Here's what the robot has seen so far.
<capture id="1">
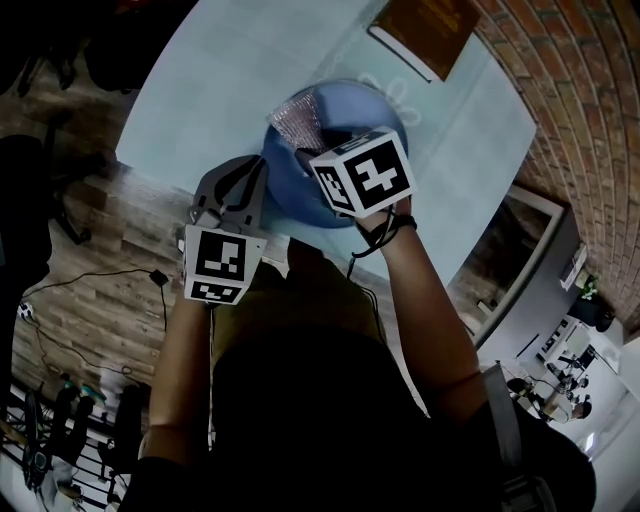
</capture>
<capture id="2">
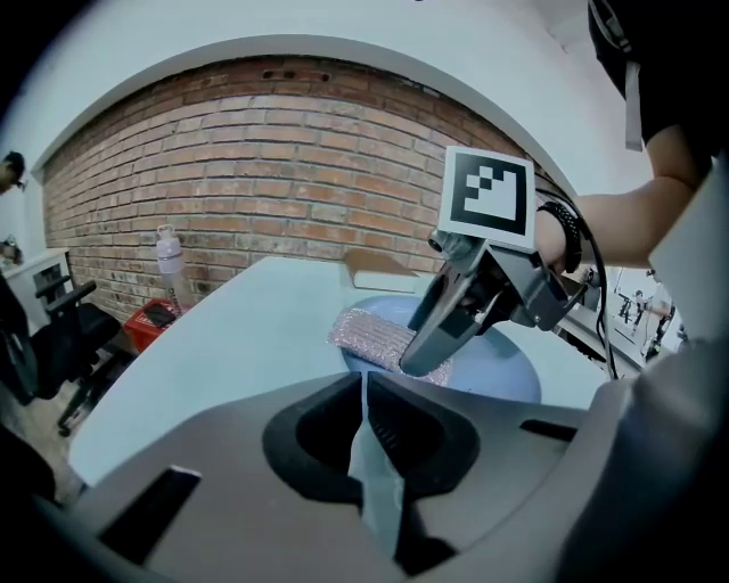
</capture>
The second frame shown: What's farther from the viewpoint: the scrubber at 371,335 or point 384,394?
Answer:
The scrubber at 371,335
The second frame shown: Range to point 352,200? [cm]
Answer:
~51.6 cm
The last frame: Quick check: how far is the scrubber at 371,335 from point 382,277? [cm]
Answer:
~24.9 cm
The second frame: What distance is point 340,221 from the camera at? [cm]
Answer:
~53.4 cm
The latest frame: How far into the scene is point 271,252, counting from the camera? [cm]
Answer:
~52.2 cm
